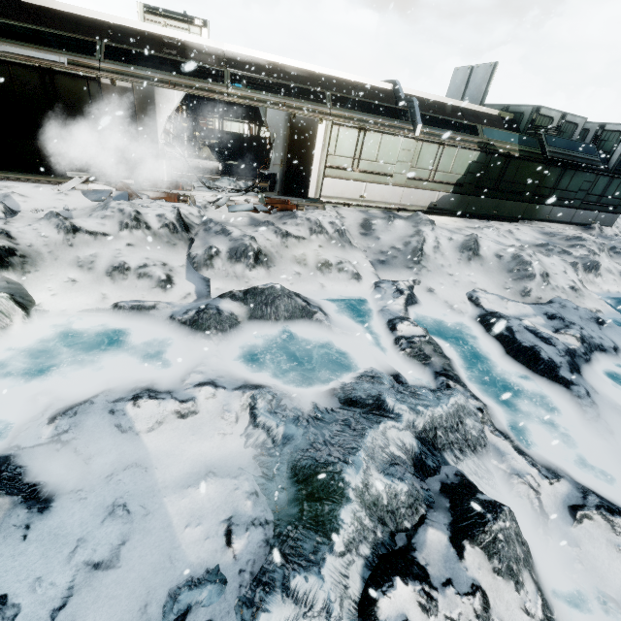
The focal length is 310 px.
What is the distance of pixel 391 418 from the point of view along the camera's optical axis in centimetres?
435

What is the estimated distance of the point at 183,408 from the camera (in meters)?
4.28

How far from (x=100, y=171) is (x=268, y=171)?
5.22m

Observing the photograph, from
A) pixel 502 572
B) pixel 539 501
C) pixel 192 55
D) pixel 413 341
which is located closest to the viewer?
pixel 502 572

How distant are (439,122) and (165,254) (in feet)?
57.5

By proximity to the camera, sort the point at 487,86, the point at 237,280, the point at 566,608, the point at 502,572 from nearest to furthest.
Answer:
the point at 502,572 → the point at 566,608 → the point at 237,280 → the point at 487,86

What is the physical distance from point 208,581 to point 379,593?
150 cm

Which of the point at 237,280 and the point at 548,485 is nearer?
the point at 548,485

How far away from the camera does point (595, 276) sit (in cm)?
1190

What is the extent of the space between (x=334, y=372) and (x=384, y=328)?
1863 millimetres

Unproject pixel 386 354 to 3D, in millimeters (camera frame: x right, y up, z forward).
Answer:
(1599, -927, 6520)

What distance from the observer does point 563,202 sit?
629 inches

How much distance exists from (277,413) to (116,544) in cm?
217

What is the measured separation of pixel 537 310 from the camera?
8.84 m

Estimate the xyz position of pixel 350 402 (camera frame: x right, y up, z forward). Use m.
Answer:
(0.62, -1.41, 4.78)

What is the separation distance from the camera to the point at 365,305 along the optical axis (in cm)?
818

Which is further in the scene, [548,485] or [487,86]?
[487,86]

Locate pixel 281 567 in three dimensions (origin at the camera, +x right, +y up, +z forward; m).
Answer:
(-0.26, -2.32, 2.81)

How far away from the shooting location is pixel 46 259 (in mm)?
6277

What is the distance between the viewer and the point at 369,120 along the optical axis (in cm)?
1177

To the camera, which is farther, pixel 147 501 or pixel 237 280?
pixel 237 280

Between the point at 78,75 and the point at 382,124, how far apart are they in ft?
32.2

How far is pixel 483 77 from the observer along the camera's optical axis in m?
17.7
